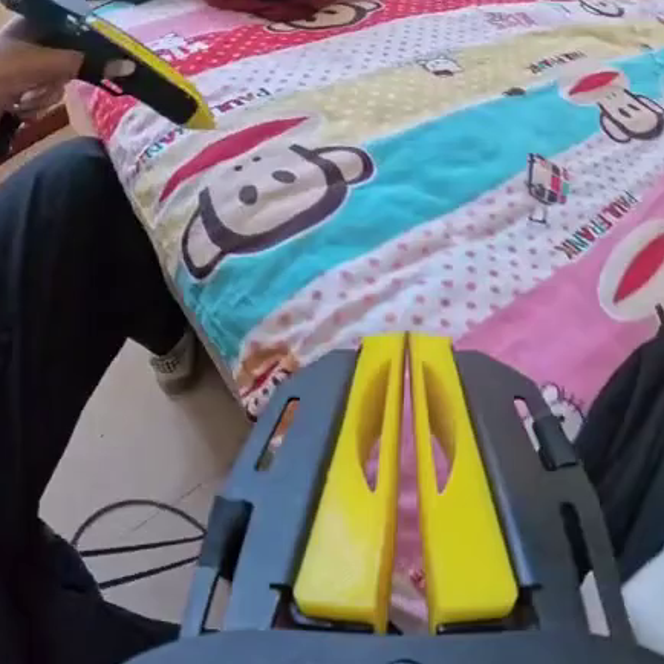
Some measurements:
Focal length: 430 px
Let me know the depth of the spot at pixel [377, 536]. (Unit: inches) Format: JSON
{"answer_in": 2.7}
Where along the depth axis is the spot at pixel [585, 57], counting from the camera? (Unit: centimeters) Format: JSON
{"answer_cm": 61.4}
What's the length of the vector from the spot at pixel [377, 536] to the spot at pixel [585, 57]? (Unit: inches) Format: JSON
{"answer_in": 35.3}
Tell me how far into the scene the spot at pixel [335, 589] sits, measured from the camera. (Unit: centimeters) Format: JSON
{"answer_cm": 6.0}
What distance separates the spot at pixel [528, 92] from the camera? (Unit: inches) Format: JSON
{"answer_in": 21.1}
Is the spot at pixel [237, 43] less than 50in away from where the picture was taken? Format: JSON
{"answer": true}
